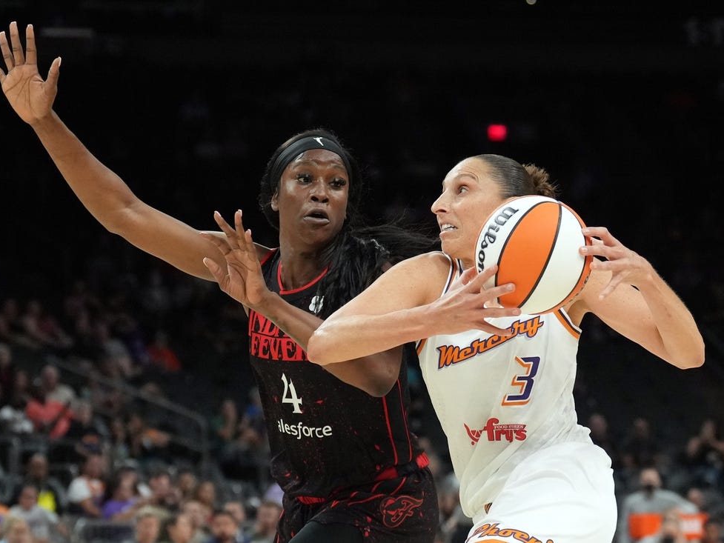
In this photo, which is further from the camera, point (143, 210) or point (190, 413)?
point (190, 413)

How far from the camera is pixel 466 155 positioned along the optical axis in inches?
851

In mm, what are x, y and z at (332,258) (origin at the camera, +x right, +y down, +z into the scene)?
(-123, -52, 4575)

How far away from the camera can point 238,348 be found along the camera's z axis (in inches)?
675

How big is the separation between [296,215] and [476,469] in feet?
4.27

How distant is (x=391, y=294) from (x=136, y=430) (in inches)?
374

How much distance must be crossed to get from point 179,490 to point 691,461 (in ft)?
22.6

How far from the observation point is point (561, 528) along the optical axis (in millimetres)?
3573

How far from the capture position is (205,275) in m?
4.87

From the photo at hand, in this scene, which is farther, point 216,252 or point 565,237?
point 216,252

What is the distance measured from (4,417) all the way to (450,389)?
31.6ft

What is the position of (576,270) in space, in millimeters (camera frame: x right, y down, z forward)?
(678, -5, 3487)

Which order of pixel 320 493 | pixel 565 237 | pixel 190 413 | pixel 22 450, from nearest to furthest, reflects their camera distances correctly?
pixel 565 237, pixel 320 493, pixel 22 450, pixel 190 413

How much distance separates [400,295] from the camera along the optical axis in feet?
12.6

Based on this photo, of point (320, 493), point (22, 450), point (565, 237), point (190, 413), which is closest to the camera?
point (565, 237)

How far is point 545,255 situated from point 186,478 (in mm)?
8714

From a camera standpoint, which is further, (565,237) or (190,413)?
(190,413)

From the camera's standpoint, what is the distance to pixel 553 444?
3.87 meters

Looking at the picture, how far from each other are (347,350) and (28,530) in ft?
22.4

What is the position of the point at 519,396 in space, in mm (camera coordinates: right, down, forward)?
(558, 445, 3916)

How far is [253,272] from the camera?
4006 mm

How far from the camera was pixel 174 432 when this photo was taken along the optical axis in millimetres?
13706

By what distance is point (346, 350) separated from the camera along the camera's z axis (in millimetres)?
3658
